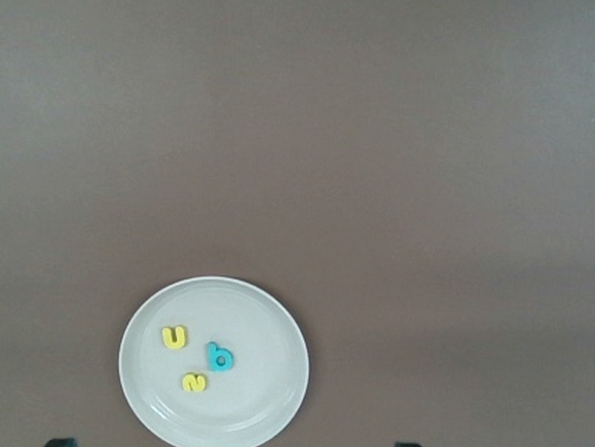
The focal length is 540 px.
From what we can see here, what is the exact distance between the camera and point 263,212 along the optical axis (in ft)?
1.808

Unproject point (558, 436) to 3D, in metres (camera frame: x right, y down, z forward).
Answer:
(0.289, 0.236, 0.586)

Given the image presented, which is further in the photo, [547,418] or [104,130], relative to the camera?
[547,418]

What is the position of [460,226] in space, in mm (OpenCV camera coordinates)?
(166, 3, 556)

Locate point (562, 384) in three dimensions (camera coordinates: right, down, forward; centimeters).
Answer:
(28.7, 17.4, 57.9)

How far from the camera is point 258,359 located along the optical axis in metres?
0.565

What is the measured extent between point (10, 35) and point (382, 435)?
0.568 metres

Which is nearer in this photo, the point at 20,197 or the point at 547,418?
the point at 20,197

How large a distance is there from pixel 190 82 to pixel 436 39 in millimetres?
242

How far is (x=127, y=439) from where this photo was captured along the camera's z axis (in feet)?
1.911

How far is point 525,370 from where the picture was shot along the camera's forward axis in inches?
22.68

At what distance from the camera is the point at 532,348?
1.880 ft

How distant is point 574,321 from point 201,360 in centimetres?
40.0

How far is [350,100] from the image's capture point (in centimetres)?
53.8

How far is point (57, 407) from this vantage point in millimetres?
577

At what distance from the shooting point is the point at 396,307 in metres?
0.566

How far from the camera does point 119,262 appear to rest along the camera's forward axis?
1.824 ft

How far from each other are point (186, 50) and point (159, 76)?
0.119 feet

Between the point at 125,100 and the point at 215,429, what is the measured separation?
361mm

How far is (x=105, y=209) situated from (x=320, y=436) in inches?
13.35
